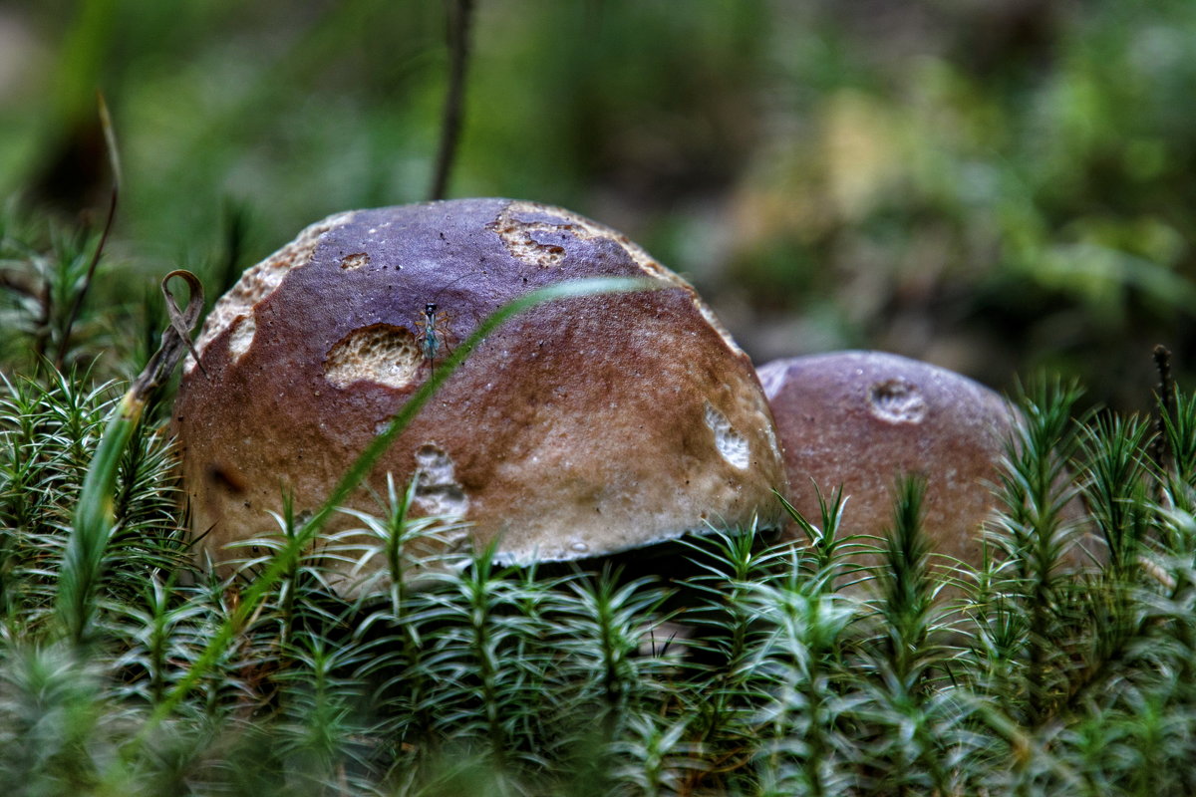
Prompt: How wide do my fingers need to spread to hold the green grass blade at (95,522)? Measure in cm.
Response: 0.6 centimeters

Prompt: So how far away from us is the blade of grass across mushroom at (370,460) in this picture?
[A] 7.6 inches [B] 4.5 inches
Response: A

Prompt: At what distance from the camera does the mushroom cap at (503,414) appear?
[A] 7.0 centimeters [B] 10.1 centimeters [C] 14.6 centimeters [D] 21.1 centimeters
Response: D

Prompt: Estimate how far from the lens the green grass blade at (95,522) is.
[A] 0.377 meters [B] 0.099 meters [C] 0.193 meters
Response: C

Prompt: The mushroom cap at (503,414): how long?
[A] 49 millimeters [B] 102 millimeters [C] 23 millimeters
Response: B

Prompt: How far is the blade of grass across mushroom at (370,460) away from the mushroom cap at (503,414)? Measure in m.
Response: 0.027 meters

